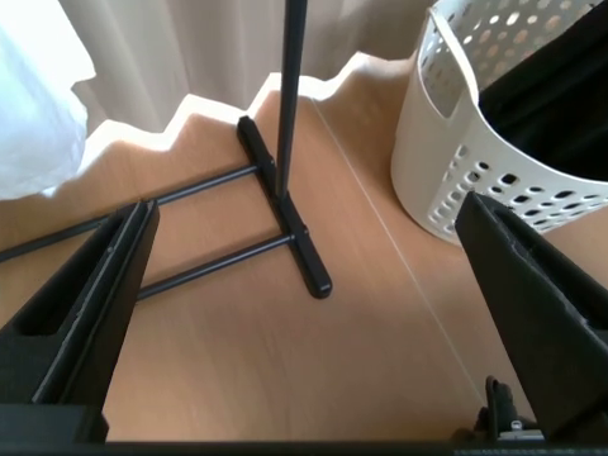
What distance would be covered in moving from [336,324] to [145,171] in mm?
496

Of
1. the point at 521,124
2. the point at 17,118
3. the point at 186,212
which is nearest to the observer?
the point at 17,118

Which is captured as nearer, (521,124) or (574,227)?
(521,124)

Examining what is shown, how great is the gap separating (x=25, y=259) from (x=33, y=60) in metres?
0.483

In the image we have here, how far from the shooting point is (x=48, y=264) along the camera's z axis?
29.44 inches

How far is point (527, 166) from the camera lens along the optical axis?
0.527 metres

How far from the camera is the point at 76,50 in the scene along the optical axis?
53.0cm

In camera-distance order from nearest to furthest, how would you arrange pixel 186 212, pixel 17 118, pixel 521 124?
1. pixel 17 118
2. pixel 521 124
3. pixel 186 212

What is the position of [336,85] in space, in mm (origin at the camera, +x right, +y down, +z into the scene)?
(72, -334, 979)

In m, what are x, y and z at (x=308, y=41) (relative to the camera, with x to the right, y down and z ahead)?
(0.006, -0.376, 0.836)

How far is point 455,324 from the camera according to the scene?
30.27 inches

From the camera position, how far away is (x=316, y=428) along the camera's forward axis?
67.7 centimetres

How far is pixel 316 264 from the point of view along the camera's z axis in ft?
2.496

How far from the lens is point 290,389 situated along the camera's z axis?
0.699 metres

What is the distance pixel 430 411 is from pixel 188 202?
582 millimetres

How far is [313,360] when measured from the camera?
721mm

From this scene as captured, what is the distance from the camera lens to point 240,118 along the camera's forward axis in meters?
0.884

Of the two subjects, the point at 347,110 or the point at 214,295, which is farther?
the point at 347,110

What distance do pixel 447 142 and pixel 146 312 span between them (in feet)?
1.873

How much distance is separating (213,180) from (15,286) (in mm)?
417

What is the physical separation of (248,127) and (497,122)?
18.51 inches

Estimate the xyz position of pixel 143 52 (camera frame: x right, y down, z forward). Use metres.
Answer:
(-0.269, -0.294, 0.676)

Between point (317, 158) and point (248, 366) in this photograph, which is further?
point (317, 158)
